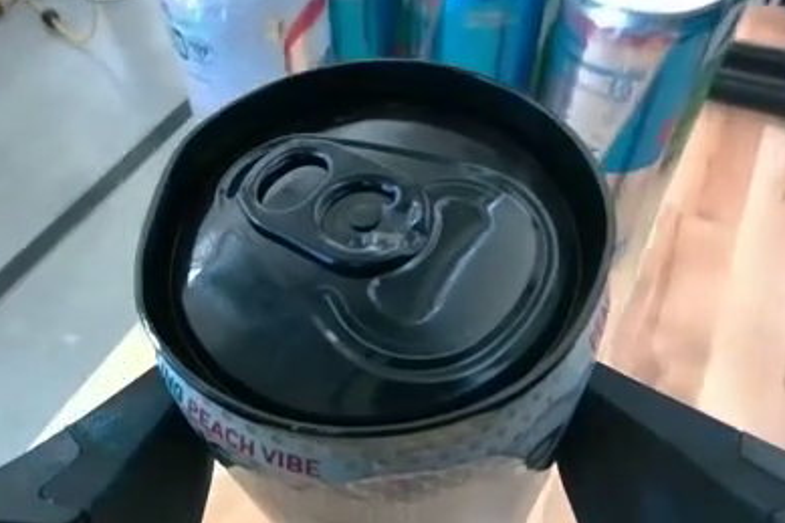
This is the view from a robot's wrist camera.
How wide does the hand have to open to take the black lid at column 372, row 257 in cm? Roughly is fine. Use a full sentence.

Width-wise, the black lid at column 372, row 257 comes in at 6 cm.

